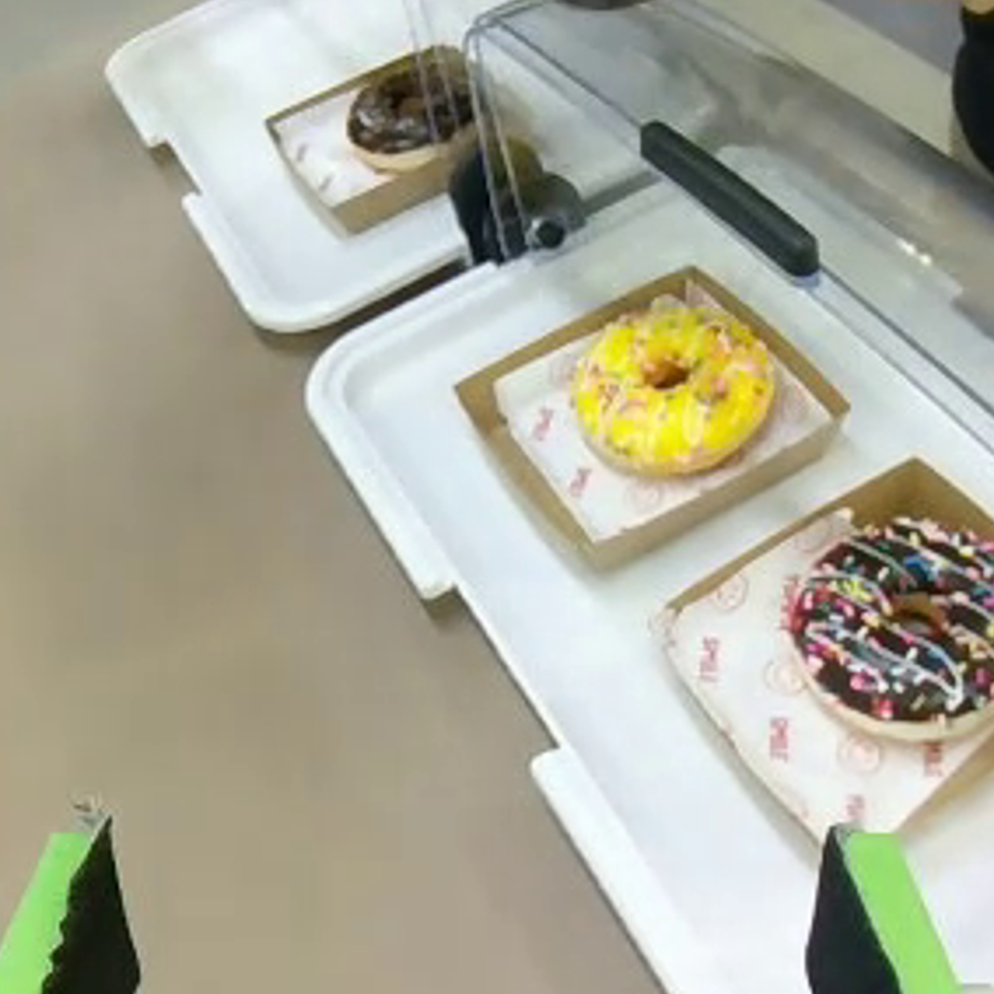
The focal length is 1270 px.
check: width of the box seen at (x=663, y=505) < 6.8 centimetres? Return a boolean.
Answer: false
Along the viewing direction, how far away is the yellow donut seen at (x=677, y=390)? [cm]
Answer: About 57.0 centimetres.
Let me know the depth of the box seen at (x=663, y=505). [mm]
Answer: Maybe 563 millimetres.
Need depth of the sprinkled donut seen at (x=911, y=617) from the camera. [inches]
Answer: 17.8 inches.
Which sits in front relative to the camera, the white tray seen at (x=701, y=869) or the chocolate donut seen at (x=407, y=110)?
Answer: Going with the white tray.
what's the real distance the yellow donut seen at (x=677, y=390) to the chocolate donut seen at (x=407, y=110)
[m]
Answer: Around 0.323 metres.
